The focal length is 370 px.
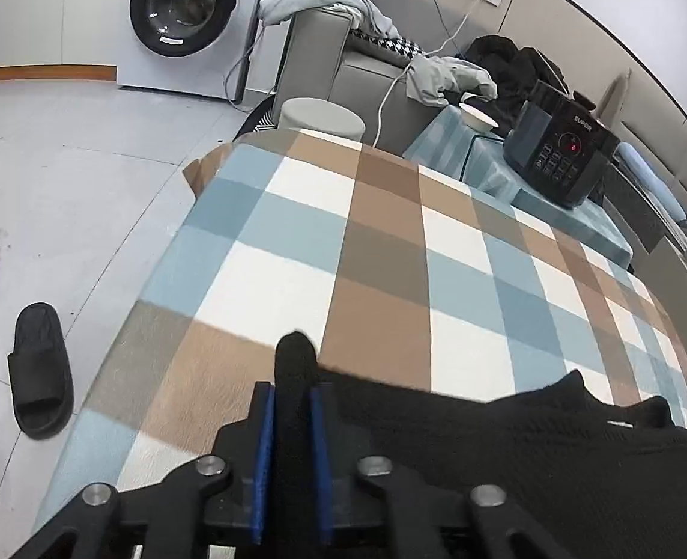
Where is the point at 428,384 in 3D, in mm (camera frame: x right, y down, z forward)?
(56, 66, 226)

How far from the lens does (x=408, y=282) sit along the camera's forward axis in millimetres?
288

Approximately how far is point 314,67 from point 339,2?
29.1cm

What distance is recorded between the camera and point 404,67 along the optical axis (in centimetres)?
138.2

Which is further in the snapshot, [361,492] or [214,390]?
[214,390]

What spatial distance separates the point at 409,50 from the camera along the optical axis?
4.447ft

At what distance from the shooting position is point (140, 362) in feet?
0.558

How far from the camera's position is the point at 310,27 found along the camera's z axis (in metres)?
1.150

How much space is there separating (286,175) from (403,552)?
1.083 feet

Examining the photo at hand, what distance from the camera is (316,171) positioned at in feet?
1.190

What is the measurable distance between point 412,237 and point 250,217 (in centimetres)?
14.7

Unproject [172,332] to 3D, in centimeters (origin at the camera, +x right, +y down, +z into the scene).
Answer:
(-9.5, 2.9, 19.1)

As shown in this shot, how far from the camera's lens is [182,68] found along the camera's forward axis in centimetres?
155.0

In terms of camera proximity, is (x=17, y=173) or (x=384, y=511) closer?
(x=384, y=511)

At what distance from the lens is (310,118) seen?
1.139m

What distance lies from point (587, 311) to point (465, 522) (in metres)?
0.404

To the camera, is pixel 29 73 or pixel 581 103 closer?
pixel 581 103
